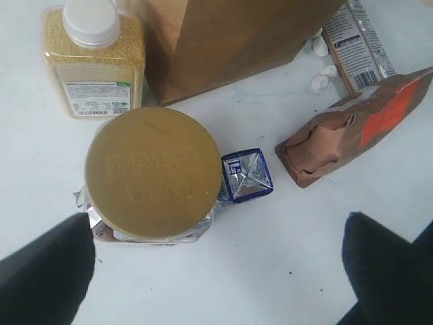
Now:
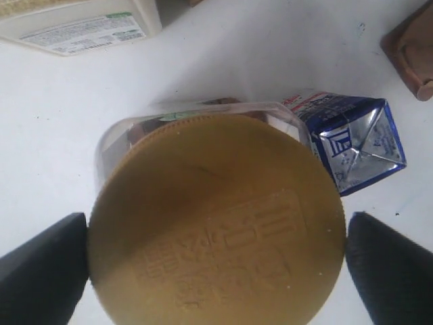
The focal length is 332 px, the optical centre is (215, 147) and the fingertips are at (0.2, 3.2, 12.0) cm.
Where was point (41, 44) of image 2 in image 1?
[71, 95]
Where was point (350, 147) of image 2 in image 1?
[240, 172]
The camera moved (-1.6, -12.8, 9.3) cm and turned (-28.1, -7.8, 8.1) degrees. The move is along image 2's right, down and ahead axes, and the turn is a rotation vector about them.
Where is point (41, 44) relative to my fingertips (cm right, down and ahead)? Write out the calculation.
Same point in image 1: (71, 95)
Lens distortion: small
Corrected for the turn = (71, 95) rotated by (28.1, 7.8, -8.1) degrees = (80, -70)
Shift in y = -70 − 44 = -114 px
Pixels from centre = -70 − 147 = -217 px
Depth = (focal length × move down − pixels from centre × move ahead) ÷ shift = (332 × (-12.8) − (-217) × 9.3) ÷ (-114) = (-4249.6 − (-2018.1)) ÷ (-114) = -2231.5 ÷ (-114) = 19.6 cm
Right of the camera ≈ -10.1 cm
Down from the camera ≈ -6.0 cm
From the fingertips = (right, down, depth) − fingertips = (-10.1, -6.0, 19.6) − (0.2, 3.2, 12.0) = (-10.3, -9.2, 7.6) cm
If I closed now, would that point be between the fingertips? no
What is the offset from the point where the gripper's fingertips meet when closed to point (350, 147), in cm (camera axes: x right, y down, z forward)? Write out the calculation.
Same point in image 1: (240, 172)
Lens distortion: small
Corrected for the turn = (240, 172) rotated by (28.1, 7.8, -8.1) degrees = (283, -8)
Shift in y = -8 − 147 = -155 px
Pixels from centre = -8 − 147 = -155 px
Depth = (focal length × move down − pixels from centre × move ahead) ÷ shift = (332 × (-12.8) − (-155) × 9.3) ÷ (-155) = (-4249.6 − (-1441.5)) ÷ (-155) = -2808.1 ÷ (-155) = 18.1 cm
Right of the camera = (x − centre x) × depth ÷ focal length = (350 − 215) × 18.1 ÷ 332 = 7.4 cm
Down from the camera = (y − centre y) × depth ÷ focal length = (147 − 147) × 18.1 ÷ 332 = 0.0 cm
From the fingertips = (right, down, depth) − fingertips = (7.4, 0.0, 18.1) − (0.2, 3.2, 12.0) = (7.2, -3.2, 6.1) cm
If I closed now, would that point be between the fingertips? no
